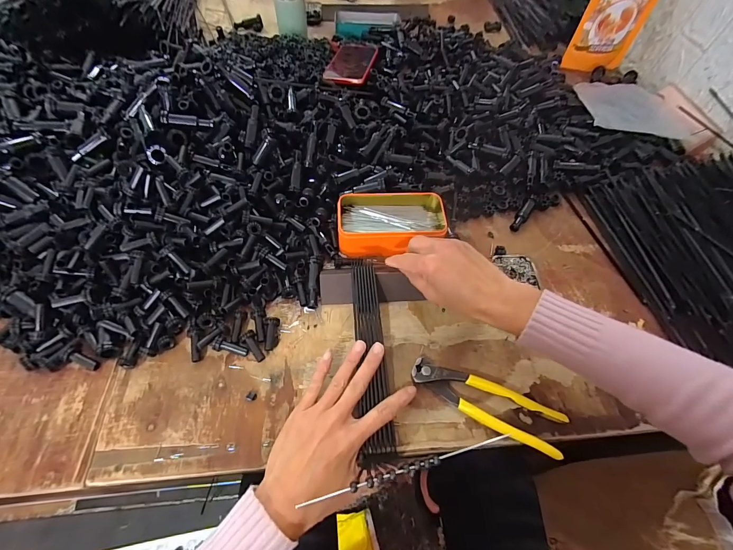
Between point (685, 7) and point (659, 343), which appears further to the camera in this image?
point (685, 7)

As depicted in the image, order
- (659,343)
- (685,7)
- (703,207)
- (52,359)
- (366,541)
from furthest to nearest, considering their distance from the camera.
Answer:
(366,541) > (685,7) > (703,207) > (52,359) > (659,343)

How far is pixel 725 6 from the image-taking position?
539 mm

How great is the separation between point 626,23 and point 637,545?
3.011ft

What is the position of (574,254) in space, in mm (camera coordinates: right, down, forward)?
(297, -29, 483)

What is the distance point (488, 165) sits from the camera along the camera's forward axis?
0.534 meters

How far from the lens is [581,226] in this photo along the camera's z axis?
0.509 metres

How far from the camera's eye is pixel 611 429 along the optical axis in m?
0.364

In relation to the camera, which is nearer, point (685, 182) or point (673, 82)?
point (685, 182)

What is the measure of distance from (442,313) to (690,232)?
363 mm

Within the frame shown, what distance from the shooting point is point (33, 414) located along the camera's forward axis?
1.133ft

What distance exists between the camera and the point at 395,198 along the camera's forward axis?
1.572 feet

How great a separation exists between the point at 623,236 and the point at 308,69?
57.9cm

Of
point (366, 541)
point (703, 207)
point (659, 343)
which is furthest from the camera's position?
point (366, 541)

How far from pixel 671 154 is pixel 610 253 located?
0.252m

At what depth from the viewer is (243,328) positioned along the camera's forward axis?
0.403 m

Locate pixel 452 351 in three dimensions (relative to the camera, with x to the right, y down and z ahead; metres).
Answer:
(0.104, 0.092, 0.406)

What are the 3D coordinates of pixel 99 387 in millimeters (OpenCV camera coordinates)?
(-288, 122, 364)

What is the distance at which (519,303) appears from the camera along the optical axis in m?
0.335

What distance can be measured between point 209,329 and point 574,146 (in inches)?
24.74

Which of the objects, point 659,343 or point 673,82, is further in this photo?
point 673,82

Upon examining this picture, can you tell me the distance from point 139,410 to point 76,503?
2.855 feet

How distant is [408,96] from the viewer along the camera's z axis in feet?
1.950
